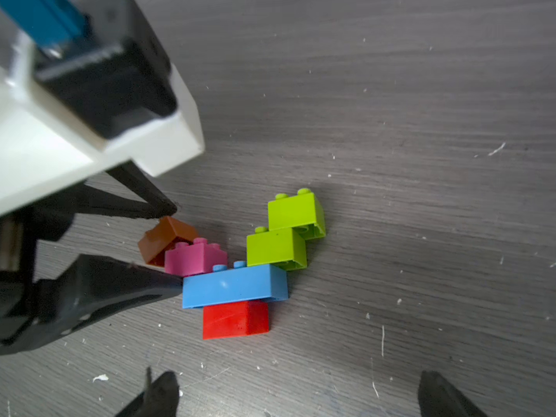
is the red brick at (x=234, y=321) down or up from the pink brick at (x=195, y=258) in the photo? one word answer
down

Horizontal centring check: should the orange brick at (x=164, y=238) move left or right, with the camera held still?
right

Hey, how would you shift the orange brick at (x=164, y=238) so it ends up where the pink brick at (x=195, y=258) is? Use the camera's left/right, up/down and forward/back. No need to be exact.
right by 1 in, then down by 0 in, then back by 0 in

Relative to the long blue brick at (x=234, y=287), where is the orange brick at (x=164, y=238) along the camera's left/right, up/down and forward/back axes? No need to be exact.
left by 2 in, then up by 1 in, then forward by 1 in

